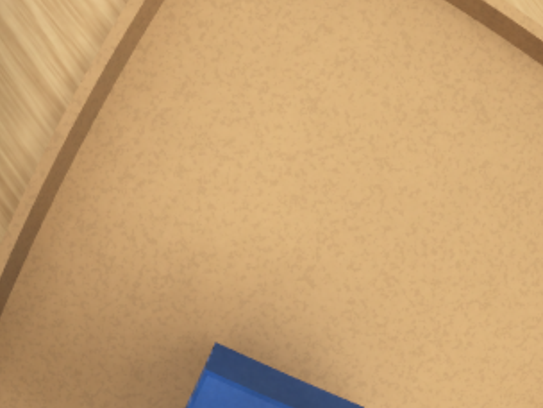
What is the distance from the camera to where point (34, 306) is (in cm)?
18.7

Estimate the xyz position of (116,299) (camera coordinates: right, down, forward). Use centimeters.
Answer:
(-5.3, 3.2, 18.6)

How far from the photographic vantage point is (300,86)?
0.18m

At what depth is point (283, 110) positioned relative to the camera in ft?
0.60

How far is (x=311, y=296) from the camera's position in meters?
0.19

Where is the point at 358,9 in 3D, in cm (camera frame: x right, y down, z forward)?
(2.9, -6.6, 18.3)

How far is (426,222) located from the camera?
0.18m

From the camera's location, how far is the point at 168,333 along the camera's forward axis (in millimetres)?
187

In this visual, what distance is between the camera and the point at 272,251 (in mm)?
186

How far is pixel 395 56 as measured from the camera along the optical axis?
184 mm
